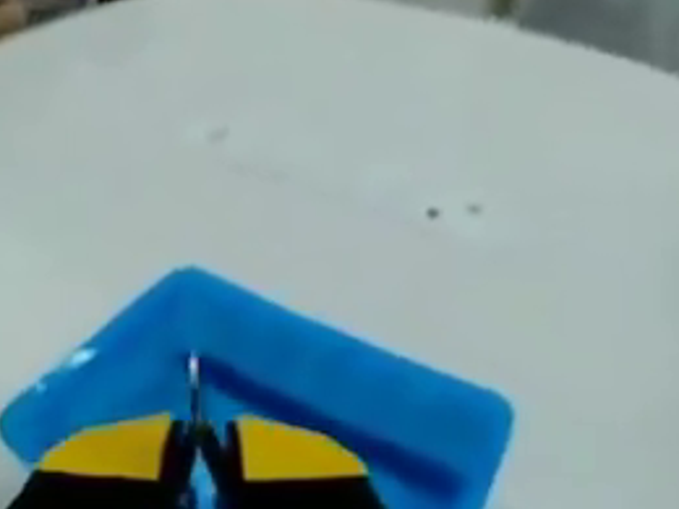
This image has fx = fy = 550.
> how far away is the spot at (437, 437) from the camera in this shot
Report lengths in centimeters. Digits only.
23.6
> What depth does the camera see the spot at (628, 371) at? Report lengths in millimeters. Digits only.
300
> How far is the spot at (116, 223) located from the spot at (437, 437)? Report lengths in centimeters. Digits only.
25.9
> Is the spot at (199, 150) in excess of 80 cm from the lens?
No
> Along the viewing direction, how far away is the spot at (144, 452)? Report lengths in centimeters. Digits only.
8.6
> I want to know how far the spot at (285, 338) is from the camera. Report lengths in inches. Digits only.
9.8
